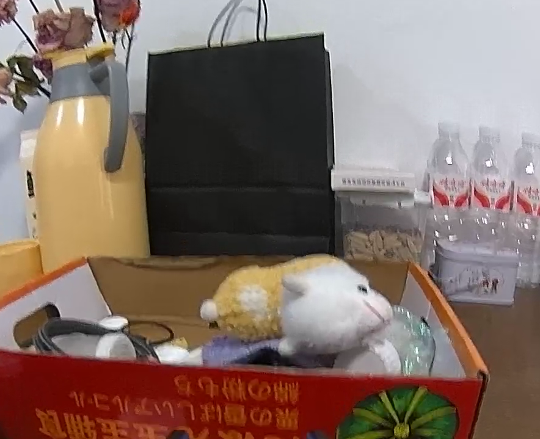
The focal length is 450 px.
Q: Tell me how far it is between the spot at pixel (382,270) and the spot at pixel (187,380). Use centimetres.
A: about 25.1 cm
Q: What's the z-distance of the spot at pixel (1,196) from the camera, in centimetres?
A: about 81.6 cm
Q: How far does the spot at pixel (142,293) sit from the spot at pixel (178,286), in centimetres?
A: about 4.0 cm
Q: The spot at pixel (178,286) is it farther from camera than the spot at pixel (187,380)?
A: yes
